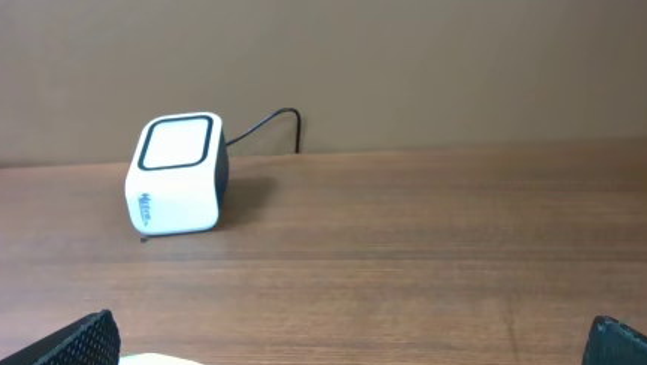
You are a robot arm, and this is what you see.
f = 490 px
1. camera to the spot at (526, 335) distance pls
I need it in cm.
33.0 centimeters.
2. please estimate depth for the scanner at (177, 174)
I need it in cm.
48.3 centimeters.
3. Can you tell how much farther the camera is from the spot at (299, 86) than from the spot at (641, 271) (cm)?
23.3 centimeters.
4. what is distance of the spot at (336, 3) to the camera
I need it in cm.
55.0 centimeters.
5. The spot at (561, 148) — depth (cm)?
57.3 centimeters.
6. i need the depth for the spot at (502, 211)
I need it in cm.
46.8 centimeters.
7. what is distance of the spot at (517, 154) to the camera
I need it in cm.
57.3 centimeters.
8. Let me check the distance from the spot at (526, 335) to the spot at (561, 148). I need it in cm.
32.1 centimeters.
